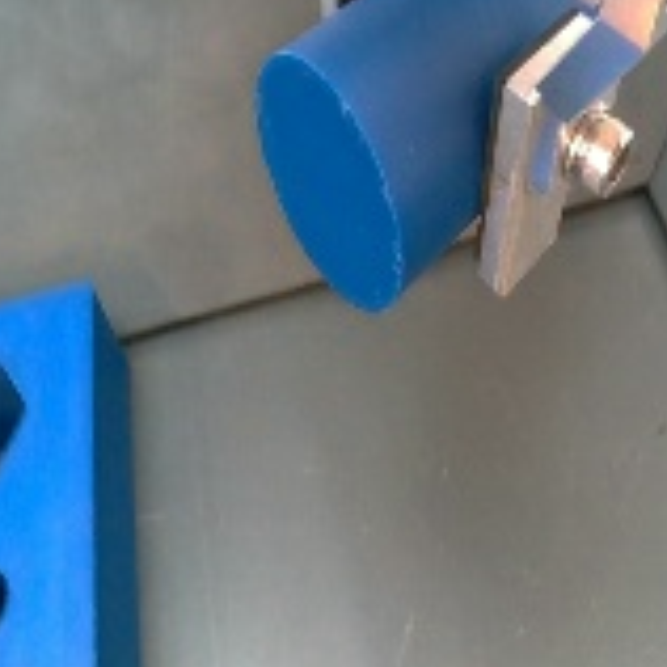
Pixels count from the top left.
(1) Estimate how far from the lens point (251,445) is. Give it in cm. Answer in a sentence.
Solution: The range from the camera to point (251,445) is 30.4 cm.
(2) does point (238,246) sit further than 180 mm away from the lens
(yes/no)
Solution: Yes.
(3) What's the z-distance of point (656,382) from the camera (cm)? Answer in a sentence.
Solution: Point (656,382) lies at roughly 30.2 cm from the camera.
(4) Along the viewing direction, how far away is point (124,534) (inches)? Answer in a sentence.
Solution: The distance from the camera to point (124,534) is 10.8 in.
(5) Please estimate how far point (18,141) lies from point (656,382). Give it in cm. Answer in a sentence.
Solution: The real-world distance between point (18,141) and point (656,382) is approximately 30.3 cm.
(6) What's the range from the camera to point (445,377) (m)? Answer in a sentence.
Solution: In this image, the depth of point (445,377) is roughly 0.312 m.
